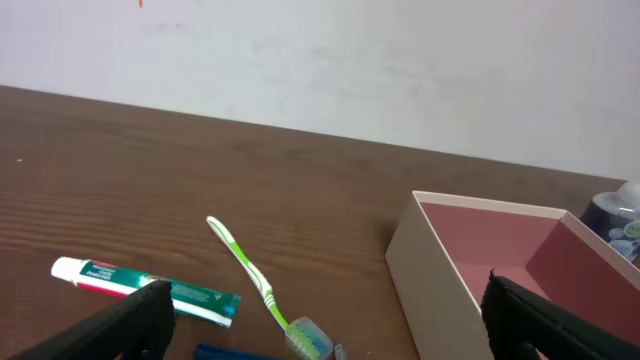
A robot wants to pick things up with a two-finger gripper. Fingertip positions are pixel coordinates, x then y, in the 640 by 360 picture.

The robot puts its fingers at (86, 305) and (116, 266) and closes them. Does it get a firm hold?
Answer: Yes

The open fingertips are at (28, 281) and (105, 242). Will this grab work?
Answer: No

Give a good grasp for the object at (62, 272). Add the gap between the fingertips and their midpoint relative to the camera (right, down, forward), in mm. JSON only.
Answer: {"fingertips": [[70, 311], [138, 263]], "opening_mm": 59, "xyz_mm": [-175, 85, 263]}

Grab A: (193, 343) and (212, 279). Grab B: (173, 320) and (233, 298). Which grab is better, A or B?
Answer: A

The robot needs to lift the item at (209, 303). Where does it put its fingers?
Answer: [[195, 335], [213, 285]]

